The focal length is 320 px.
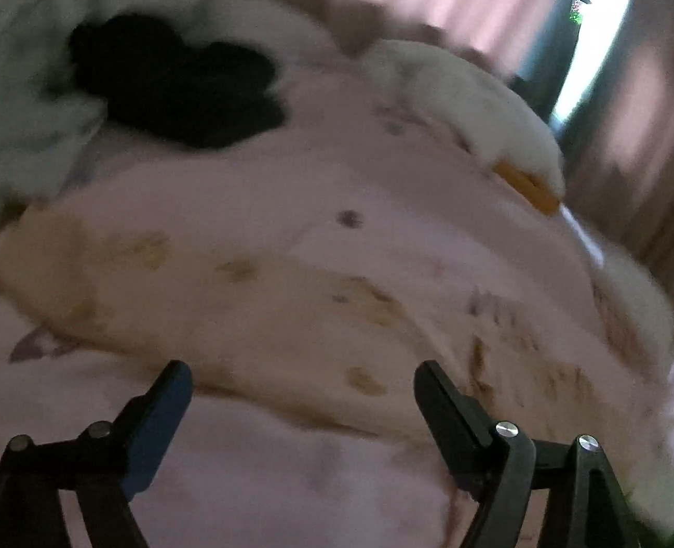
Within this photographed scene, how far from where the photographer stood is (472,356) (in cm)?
24.2

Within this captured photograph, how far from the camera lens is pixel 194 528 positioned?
88 mm

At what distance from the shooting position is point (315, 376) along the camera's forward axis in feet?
0.557

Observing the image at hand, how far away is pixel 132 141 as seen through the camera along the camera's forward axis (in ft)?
0.863

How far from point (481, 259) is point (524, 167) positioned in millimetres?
321

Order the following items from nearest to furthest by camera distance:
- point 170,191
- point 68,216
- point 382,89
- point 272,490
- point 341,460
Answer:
point 272,490
point 341,460
point 68,216
point 170,191
point 382,89

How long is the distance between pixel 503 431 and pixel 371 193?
0.347m

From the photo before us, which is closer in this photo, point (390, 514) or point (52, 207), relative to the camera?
point (390, 514)

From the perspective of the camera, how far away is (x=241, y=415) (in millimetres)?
135

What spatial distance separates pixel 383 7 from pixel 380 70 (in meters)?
0.793

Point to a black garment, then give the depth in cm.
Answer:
(173, 77), 27.4 cm

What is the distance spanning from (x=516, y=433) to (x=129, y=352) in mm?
161

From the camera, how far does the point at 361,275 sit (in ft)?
0.834

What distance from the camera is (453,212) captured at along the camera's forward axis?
46.7 centimetres

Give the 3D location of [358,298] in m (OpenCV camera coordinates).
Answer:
(0.016, 0.018, 0.230)

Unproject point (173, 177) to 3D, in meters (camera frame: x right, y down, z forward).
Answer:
(-0.140, -0.085, 0.241)

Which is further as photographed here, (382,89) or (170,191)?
(382,89)

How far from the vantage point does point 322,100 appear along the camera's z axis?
1.645 feet
